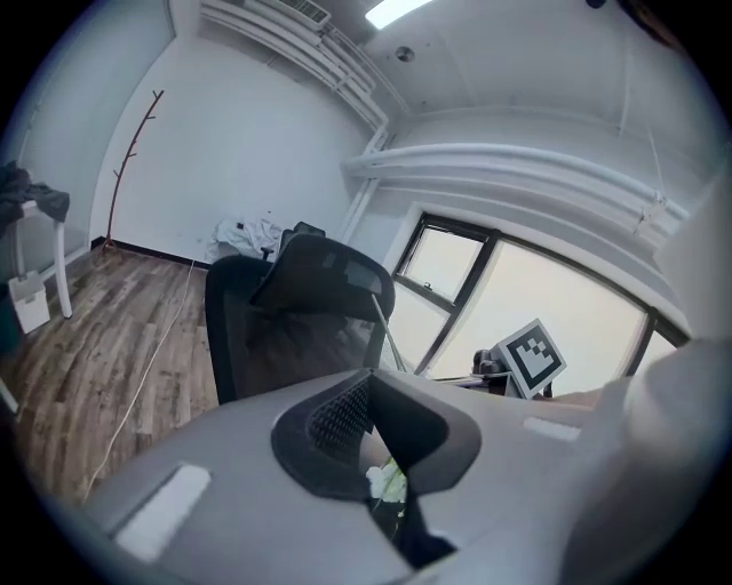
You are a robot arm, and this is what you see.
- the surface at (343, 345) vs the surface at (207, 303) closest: the surface at (207, 303)
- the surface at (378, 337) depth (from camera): 0.54 m
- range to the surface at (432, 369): 1.69 m
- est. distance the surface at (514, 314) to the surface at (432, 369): 0.98 m
